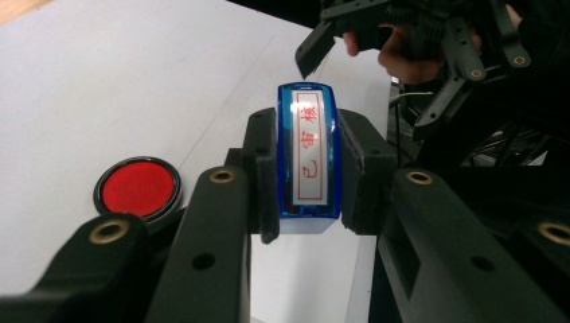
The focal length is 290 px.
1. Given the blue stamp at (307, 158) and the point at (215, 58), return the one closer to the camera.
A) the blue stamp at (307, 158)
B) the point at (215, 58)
A
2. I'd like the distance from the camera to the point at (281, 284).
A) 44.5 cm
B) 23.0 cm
B
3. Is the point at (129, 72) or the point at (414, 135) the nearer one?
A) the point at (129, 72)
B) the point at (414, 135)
B
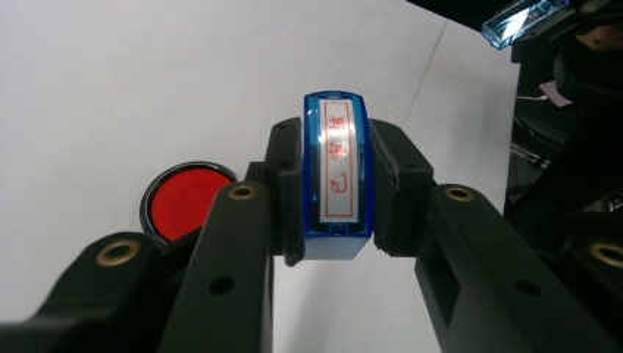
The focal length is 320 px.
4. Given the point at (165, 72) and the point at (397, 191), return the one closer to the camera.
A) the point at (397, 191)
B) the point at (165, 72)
A
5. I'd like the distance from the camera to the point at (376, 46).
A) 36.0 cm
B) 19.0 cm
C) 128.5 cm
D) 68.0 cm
A
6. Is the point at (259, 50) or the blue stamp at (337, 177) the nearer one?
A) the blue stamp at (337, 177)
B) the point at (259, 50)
A
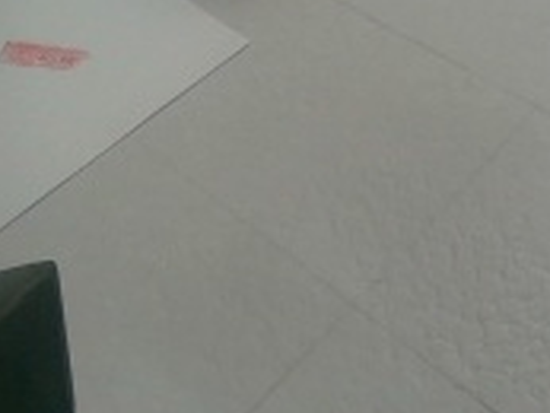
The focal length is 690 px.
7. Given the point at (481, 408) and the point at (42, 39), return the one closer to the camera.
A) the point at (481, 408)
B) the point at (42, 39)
A
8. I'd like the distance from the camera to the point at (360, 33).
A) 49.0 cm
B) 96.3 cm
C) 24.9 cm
C
